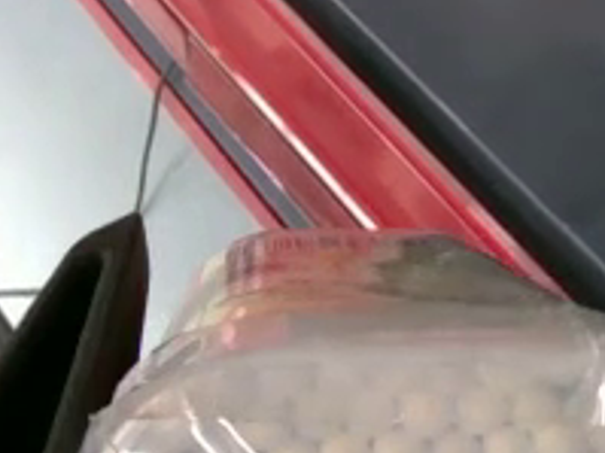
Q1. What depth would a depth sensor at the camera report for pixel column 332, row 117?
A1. around 0.272 meters

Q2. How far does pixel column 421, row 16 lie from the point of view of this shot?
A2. around 0.267 meters

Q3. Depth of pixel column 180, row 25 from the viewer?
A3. around 0.324 meters

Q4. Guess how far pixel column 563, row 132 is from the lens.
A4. around 0.242 meters

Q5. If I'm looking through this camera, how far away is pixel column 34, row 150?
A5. around 1.467 meters

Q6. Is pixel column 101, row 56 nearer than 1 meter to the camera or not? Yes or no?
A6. no

